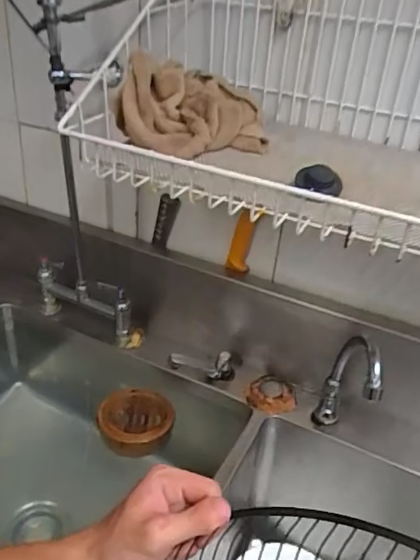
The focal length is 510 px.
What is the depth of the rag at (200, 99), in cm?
69.4
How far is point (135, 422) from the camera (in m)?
0.888
